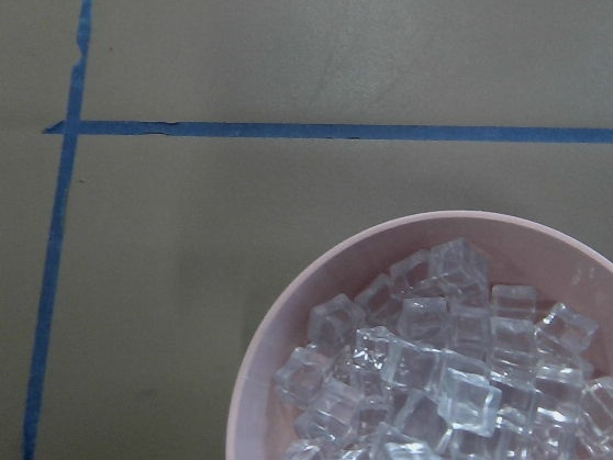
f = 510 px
Operator: What's the camera depth reading for pixel (512, 231) in centimeters? Just the number.
Robot: 23.2
Operator: Distance of the ice at (448, 399) from the lens in centimeters? Just the number.
Robot: 24.6
Operator: Guess how far pixel (398, 458) is from the lens. Use centimeters. Just the number.
Robot: 22.7
Operator: Can you tell if pixel (29, 371) is more than 45cm away from the camera?
Robot: no
Operator: Of the two, pixel (106, 304) and pixel (472, 228), which is closest to the camera?
Robot: pixel (472, 228)
Operator: Depth of pixel (135, 34) from the viewer in centimeters? Just the number.
Robot: 36.1
Operator: How far off is pixel (602, 130) from whoever took this picture in centimeters? Just the number.
Robot: 33.3
